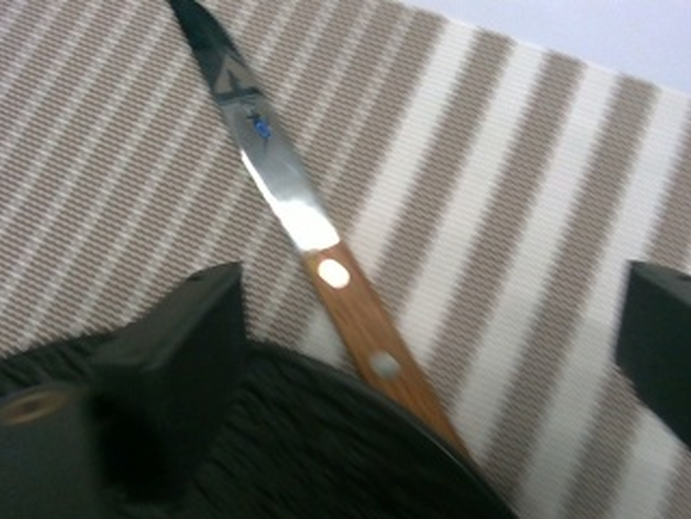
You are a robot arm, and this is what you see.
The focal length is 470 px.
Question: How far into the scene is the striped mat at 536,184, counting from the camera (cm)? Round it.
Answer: 13 centimetres.

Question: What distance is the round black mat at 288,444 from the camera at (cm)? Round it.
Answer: 11 centimetres.

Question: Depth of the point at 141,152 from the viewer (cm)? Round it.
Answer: 15 centimetres.

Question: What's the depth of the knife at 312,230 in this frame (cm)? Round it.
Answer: 14 centimetres.

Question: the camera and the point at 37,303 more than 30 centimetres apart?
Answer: No.

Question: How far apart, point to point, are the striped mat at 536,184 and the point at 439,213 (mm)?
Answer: 30 millimetres.

